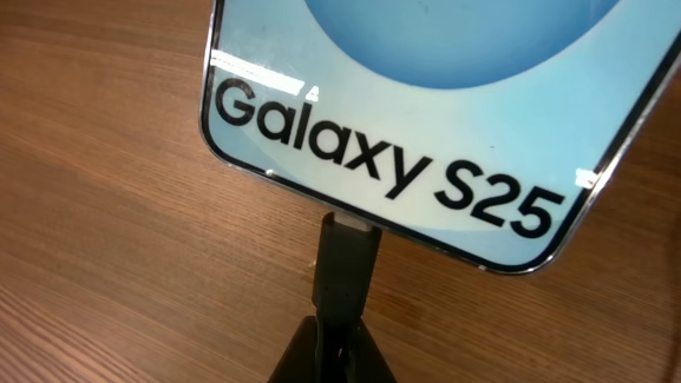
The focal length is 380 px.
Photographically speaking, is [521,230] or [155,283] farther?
[155,283]

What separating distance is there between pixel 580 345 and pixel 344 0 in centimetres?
26.8

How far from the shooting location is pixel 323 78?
65mm

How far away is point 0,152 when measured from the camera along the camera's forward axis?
0.38 m

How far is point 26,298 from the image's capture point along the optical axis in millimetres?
333

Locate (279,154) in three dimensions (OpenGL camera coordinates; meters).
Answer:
(-0.012, 0.007, -0.072)

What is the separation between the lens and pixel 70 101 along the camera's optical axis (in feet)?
1.22

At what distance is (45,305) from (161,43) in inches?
10.27

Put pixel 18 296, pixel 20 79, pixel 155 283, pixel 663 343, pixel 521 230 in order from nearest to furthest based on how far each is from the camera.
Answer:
1. pixel 521 230
2. pixel 663 343
3. pixel 155 283
4. pixel 18 296
5. pixel 20 79

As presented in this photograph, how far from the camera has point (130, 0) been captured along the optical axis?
38.4cm

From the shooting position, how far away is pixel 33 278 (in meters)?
0.34

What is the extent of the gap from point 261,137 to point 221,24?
0.02m

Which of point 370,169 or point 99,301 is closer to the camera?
point 370,169

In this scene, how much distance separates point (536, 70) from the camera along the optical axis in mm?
56

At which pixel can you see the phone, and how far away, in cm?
(433,88), 6.1 cm

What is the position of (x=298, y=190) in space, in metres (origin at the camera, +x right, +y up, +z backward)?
(-0.008, 0.000, -0.073)

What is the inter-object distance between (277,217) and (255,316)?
0.252 ft

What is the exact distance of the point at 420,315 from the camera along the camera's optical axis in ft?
0.87
